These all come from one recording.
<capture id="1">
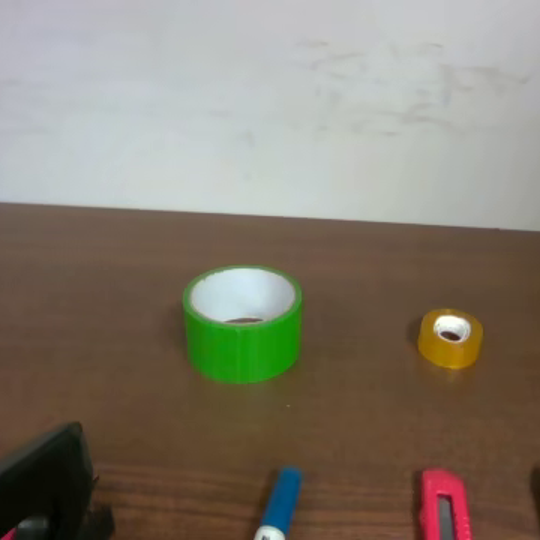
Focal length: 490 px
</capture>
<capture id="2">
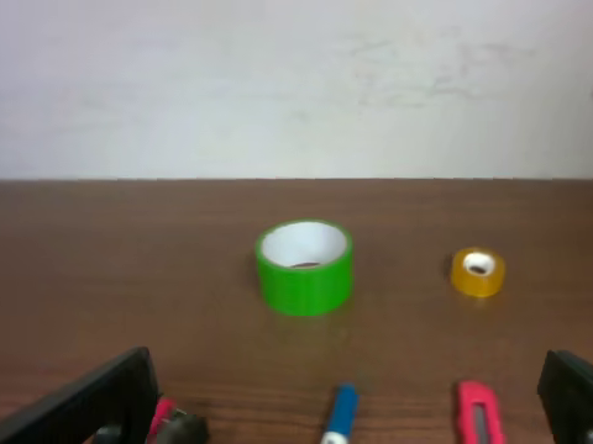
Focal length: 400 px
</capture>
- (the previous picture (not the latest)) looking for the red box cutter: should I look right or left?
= right
